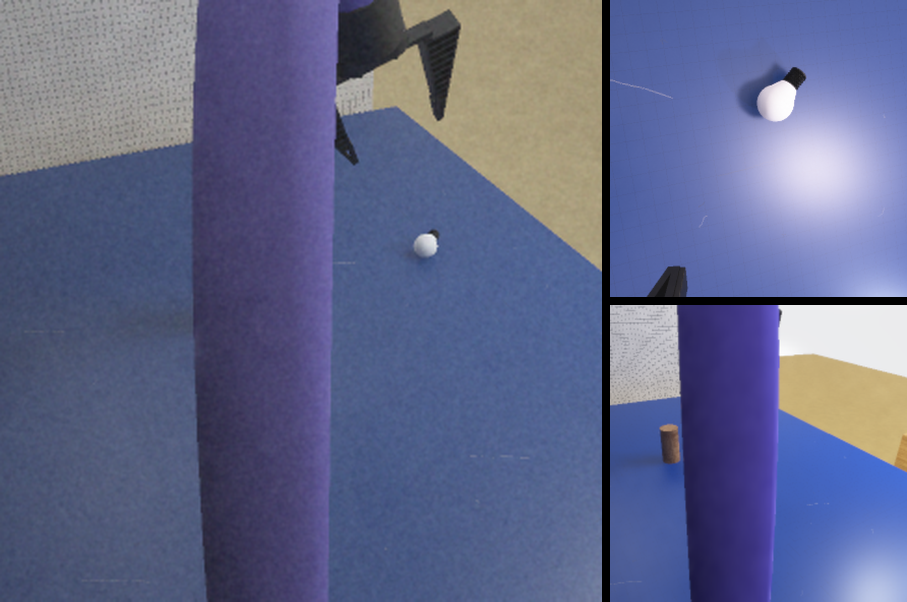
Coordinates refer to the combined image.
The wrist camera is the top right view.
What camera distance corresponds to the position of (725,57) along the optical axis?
339mm

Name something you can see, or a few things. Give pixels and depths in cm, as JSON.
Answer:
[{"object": "bulb", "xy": [780, 96], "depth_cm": 33.0}]

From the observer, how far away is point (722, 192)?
1.138 ft

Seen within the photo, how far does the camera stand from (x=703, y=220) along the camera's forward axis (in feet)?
1.125

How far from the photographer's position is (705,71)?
33.4 centimetres

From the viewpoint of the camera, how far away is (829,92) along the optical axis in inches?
14.78

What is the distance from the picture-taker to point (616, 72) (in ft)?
1.016

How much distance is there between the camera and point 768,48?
351mm

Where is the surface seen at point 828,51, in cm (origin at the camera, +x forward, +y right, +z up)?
(37.2, 5.6, 7.8)

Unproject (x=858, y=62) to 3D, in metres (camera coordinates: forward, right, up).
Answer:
(0.384, 0.083, 0.072)

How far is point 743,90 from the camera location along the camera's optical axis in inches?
13.64
